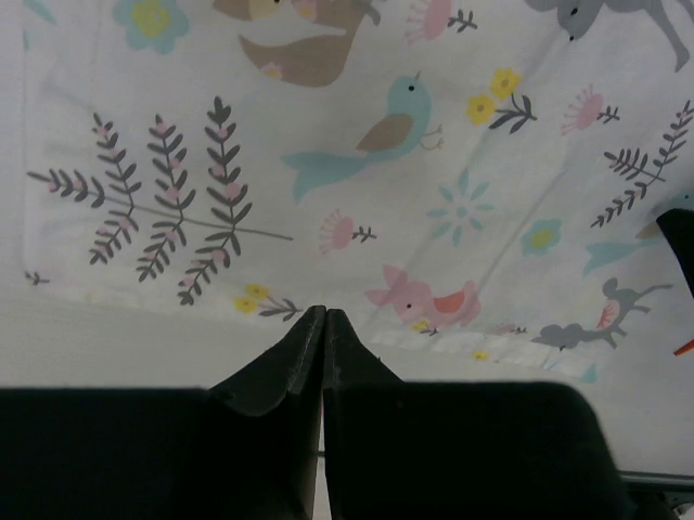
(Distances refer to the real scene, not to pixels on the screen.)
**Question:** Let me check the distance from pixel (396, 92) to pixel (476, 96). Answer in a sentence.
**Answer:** The estimated distance from pixel (476, 96) to pixel (396, 92) is 4.0 cm.

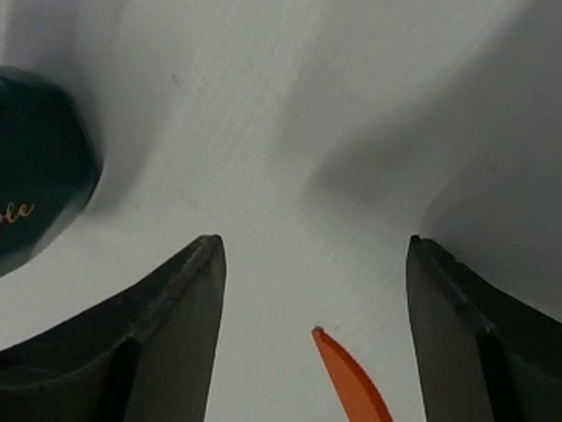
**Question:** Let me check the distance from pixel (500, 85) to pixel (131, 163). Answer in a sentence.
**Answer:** The estimated distance from pixel (131, 163) to pixel (500, 85) is 13.3 cm.

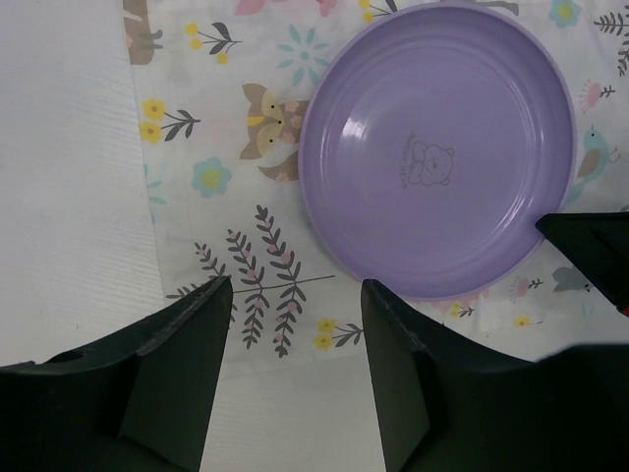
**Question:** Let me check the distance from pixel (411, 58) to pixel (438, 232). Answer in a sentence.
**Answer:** The estimated distance from pixel (438, 232) to pixel (411, 58) is 12.4 cm.

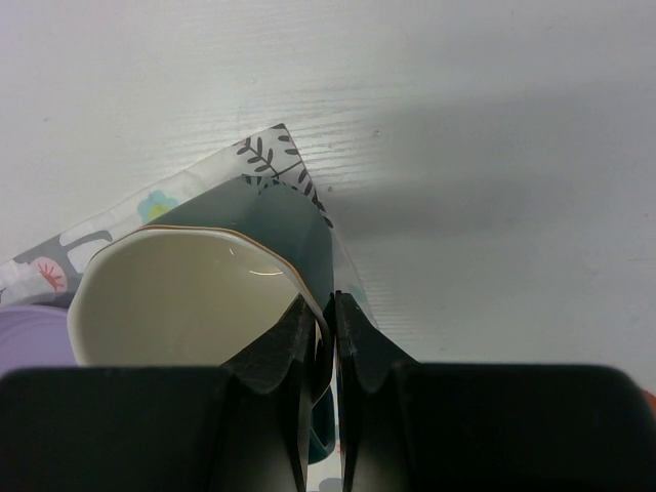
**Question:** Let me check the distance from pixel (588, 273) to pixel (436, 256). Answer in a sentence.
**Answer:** The estimated distance from pixel (436, 256) to pixel (588, 273) is 8.2 cm.

